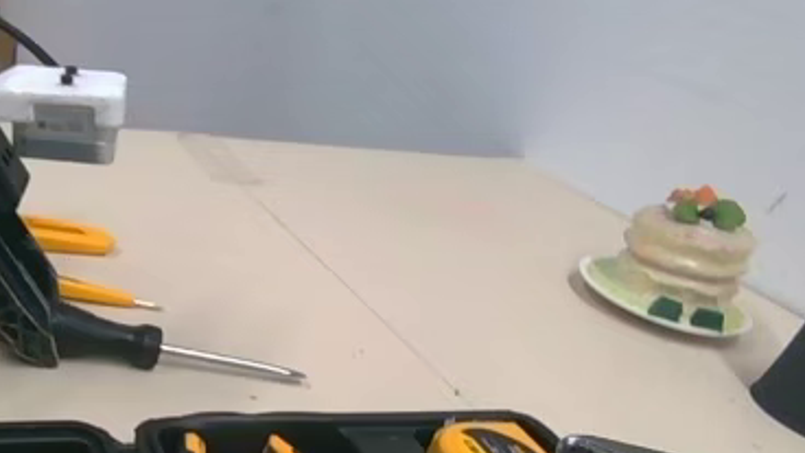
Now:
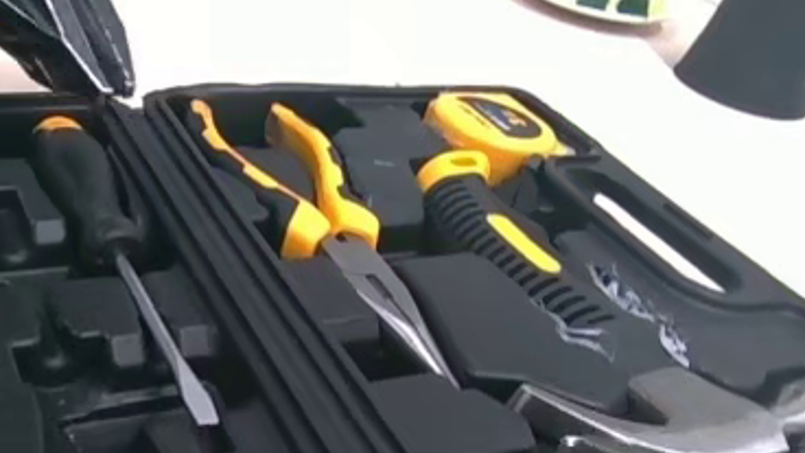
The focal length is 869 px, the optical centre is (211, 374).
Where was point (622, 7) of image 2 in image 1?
[696, 320]
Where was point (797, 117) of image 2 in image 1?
out of view
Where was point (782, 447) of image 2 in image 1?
out of view
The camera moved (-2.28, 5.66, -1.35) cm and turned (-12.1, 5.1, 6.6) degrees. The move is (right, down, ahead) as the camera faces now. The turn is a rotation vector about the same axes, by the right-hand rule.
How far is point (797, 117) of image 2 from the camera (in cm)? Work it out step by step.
Match in image 1: out of view, so can't triangulate
Depth by eye ≈ 53.3 cm
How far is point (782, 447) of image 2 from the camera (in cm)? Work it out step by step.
Match in image 1: out of view, so can't triangulate
Depth by eye ≈ 24.6 cm
